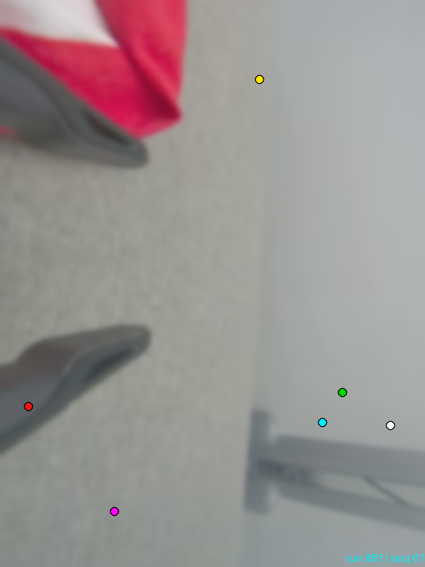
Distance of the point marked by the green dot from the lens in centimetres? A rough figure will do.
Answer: 51 cm
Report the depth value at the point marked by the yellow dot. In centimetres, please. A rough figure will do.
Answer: 36 cm
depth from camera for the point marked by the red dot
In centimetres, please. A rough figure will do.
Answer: 7 cm
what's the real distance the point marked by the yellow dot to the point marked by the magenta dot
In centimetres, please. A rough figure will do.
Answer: 36 cm
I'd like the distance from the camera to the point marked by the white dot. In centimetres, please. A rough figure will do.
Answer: 47 cm
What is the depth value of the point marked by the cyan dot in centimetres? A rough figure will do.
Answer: 52 cm
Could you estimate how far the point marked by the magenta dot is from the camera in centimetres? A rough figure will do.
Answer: 16 cm
